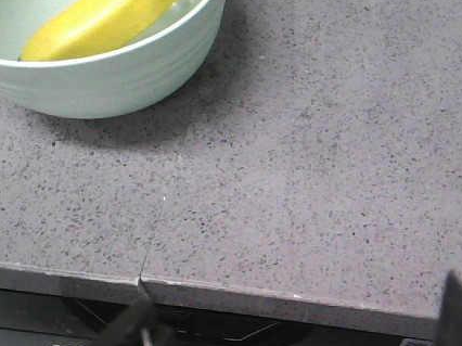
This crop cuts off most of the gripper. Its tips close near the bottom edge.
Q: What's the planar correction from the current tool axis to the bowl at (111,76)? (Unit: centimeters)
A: left 10.5 cm and up 2.4 cm
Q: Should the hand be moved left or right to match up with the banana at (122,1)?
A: left
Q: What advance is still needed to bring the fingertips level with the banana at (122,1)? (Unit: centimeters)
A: roughly 27.9 cm
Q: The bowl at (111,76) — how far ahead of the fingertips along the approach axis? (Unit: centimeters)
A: roughly 20.5 cm
